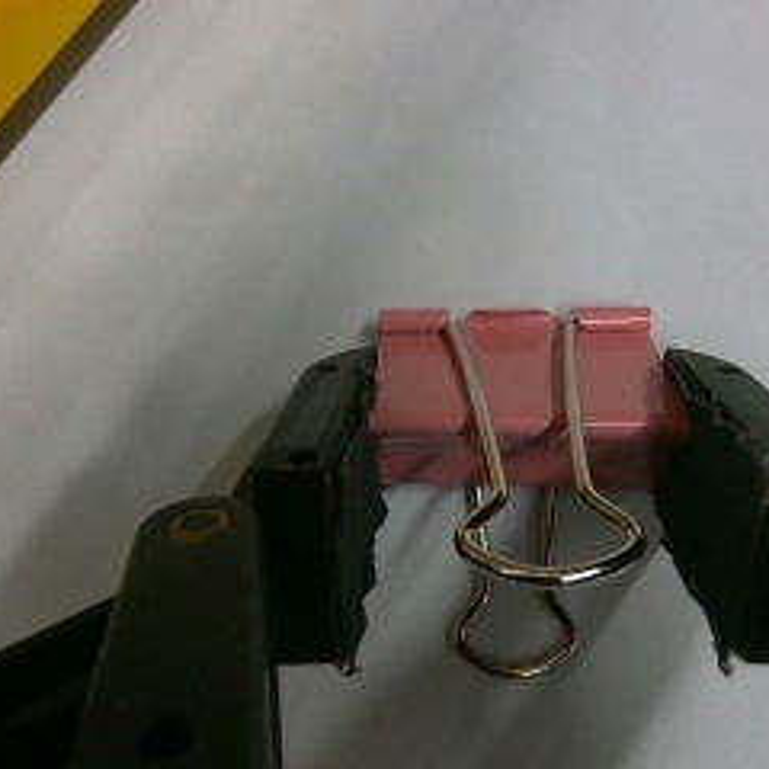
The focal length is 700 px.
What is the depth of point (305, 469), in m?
0.068
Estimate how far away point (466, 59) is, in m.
0.123
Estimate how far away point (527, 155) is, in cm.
12.0
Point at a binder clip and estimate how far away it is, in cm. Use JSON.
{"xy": [527, 398], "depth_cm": 8.6}
